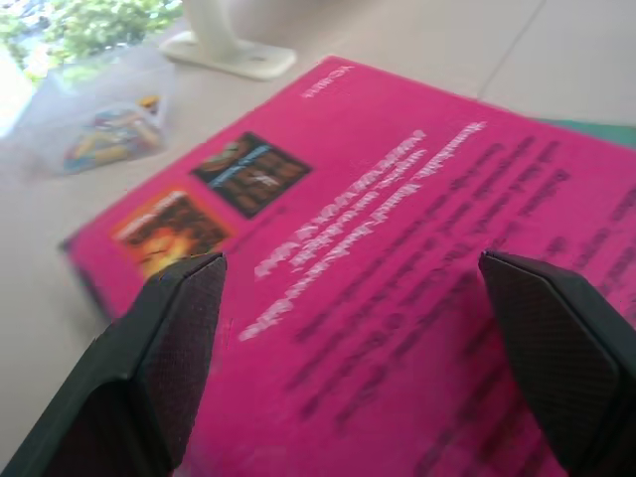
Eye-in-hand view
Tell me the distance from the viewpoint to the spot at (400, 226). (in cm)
11.8 centimetres
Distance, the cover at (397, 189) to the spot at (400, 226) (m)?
0.016 metres
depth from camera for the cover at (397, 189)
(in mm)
128 millimetres
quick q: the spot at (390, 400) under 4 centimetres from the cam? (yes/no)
no
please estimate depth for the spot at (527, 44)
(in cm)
28.6 centimetres
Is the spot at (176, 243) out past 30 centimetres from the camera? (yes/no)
no
